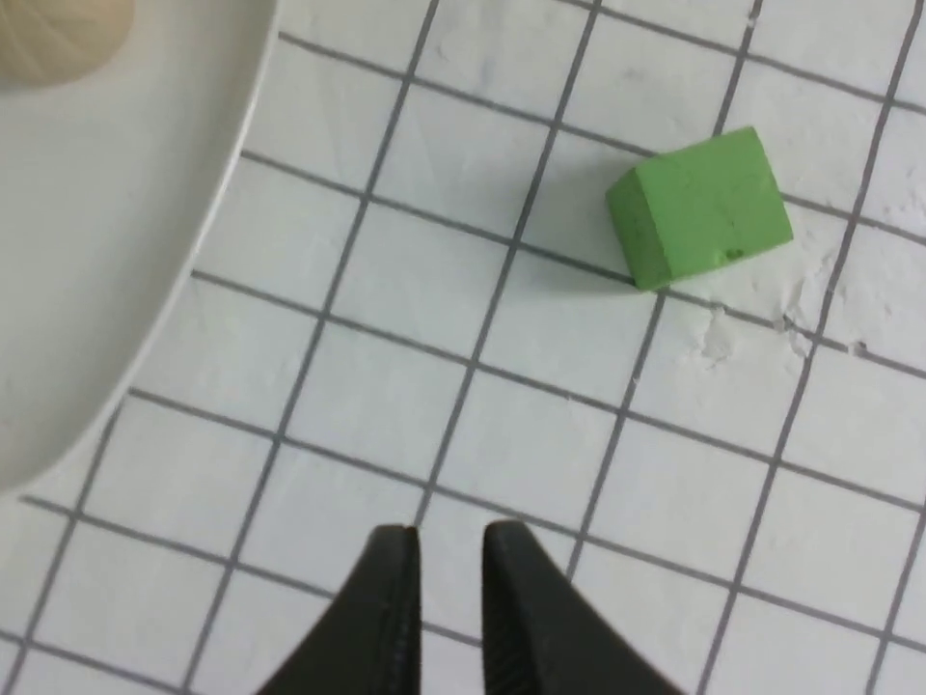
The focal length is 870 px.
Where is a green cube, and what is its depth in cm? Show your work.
Pixel: (695, 204)
Opposite edges: (618, 235), (776, 182)
Span in the image = √((776 − 618)² + (235 − 182)²) = 167 px
True span ≈ 4.6 cm
Depth = focal length × true span ÷ span in the image = 870 × 4.6 ÷ 167 = 24.0 cm
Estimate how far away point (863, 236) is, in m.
0.28
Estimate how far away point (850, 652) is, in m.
0.27
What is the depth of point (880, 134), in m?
0.28
